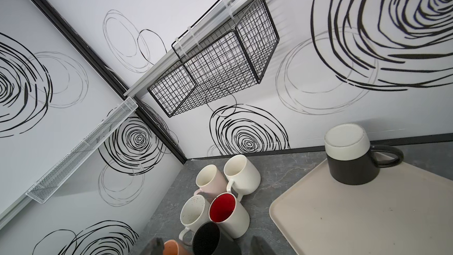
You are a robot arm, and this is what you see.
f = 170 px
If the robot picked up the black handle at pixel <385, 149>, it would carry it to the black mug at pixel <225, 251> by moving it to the left in the frame.
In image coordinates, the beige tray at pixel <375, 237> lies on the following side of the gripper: right.
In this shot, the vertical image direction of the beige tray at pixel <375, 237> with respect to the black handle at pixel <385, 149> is down.
